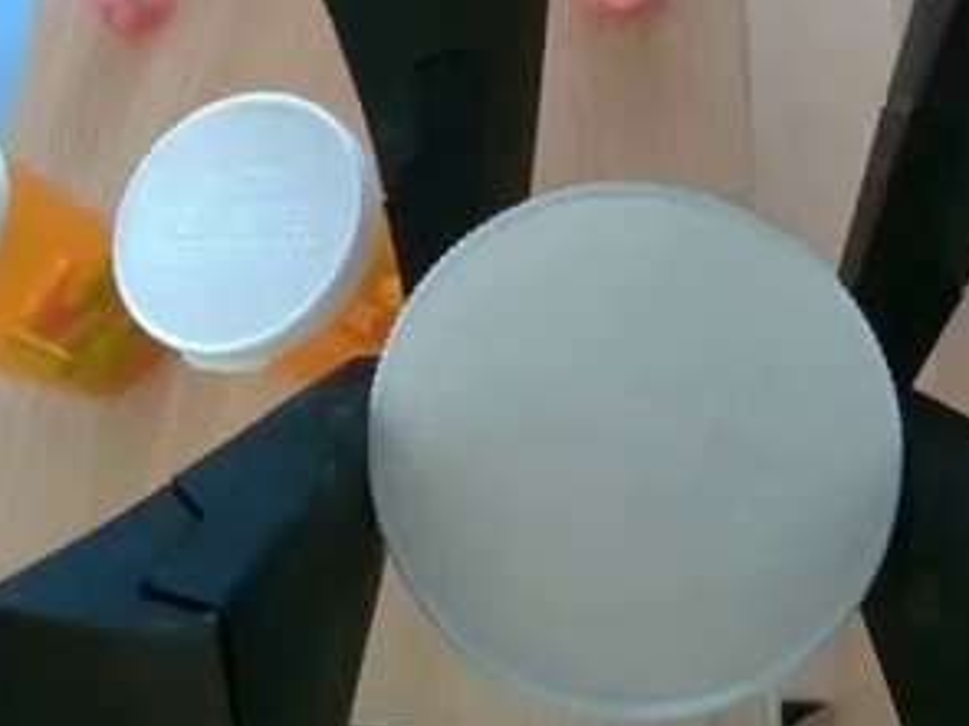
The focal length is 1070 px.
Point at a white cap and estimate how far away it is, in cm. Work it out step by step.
Pixel: (244, 241)
Edge pixels: (146, 330), (345, 130)
Apparent size = √((345 − 146)² + (330 − 130)²) = 282 px
Actual size ≈ 4.7 cm
Distance from the camera = focal length × actual size / apparent size = 1070 × 4.7 / 282 = 17.8 cm
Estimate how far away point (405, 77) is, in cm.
12.9
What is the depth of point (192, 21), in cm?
29.2
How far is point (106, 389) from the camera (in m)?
0.25
